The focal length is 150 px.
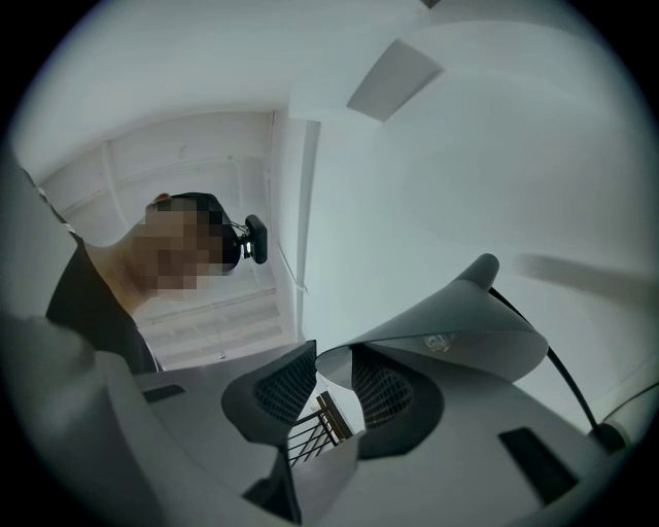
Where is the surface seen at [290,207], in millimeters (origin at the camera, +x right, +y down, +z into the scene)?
(-306, -404, 1058)

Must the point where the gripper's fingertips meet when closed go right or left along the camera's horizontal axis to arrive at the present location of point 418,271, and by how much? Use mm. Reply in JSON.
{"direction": "right", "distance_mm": 234}

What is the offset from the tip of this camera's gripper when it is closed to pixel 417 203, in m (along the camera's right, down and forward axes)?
(0.216, -0.204, 0.241)

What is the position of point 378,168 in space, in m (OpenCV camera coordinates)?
(0.137, -0.293, 0.424)

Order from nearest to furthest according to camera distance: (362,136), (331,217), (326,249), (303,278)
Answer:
1. (362,136)
2. (331,217)
3. (326,249)
4. (303,278)

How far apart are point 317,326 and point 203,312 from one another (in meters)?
2.65

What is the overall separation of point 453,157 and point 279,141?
4.285 ft

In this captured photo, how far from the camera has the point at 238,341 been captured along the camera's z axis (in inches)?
141.84

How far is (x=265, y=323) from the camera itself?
3.67 m

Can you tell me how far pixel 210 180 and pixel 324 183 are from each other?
142.8 cm

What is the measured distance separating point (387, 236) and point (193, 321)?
3794 mm

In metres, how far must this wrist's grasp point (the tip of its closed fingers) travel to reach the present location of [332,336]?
1.04

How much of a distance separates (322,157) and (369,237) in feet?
1.60

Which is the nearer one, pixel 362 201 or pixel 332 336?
pixel 362 201

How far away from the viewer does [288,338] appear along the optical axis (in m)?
3.97

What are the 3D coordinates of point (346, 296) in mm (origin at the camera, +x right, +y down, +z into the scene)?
(63, 163, 758)

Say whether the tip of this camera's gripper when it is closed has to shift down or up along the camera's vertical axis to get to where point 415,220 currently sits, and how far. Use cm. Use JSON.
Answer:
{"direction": "up", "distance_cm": 16.4}

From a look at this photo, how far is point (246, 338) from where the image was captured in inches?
145.18

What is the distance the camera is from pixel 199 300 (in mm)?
2298

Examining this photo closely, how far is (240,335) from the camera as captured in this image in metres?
3.48

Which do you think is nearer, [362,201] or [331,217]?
[362,201]

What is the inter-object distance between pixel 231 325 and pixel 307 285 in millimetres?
3065

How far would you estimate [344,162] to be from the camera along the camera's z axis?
1.811 ft

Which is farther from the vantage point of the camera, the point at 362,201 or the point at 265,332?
the point at 265,332

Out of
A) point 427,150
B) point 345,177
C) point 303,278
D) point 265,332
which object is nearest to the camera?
point 427,150

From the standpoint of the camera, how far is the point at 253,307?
122.26 inches

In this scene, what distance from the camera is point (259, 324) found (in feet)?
11.80
